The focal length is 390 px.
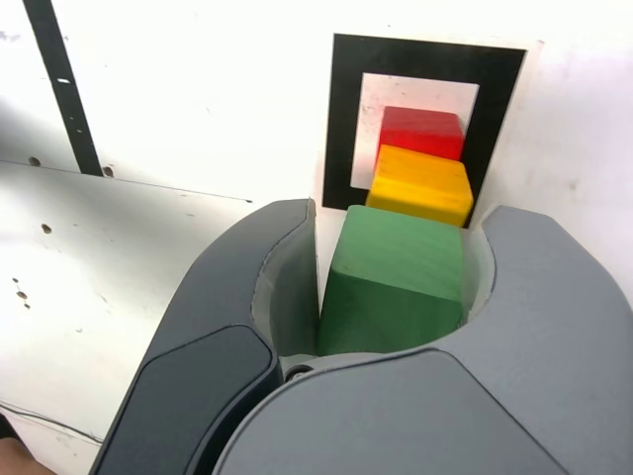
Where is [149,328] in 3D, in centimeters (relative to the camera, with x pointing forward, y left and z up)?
(38.5, 16.4, -9.0)

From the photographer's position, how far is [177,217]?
0.976 feet

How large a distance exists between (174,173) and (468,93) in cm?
19.8

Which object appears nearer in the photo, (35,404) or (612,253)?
(612,253)

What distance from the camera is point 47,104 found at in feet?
0.875

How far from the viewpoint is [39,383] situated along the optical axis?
1.660 feet

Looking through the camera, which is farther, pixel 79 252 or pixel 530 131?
pixel 79 252

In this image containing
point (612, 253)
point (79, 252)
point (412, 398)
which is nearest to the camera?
point (412, 398)

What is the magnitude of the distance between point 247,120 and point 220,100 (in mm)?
21

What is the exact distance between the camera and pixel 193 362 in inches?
2.78

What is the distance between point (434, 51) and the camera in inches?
7.86

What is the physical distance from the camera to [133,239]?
322 millimetres

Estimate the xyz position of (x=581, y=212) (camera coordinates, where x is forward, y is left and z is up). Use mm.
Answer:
(229, -160, 15)

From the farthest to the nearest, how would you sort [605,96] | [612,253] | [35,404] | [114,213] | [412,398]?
[35,404], [114,213], [612,253], [605,96], [412,398]

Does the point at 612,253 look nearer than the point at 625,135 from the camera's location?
No

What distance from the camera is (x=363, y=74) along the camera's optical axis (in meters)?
0.213

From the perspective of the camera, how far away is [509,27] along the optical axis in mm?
187

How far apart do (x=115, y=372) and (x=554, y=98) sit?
0.492 meters

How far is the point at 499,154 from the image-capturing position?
22.1 centimetres

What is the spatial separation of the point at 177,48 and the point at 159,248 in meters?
0.160

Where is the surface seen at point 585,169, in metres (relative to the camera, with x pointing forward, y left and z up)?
(0.216, -0.153, 0.038)

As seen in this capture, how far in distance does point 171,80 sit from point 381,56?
0.422ft

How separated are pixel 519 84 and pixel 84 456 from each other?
75.2cm
